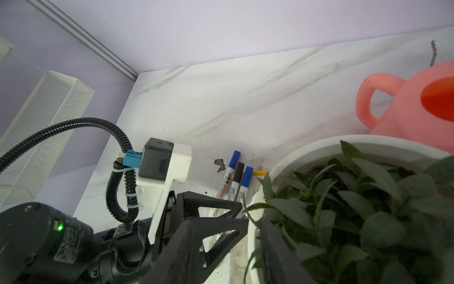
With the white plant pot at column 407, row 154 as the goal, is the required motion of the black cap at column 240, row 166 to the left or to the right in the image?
Right

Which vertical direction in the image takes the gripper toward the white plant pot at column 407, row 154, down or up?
Up

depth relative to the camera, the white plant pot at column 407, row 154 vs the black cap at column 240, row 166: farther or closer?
Closer

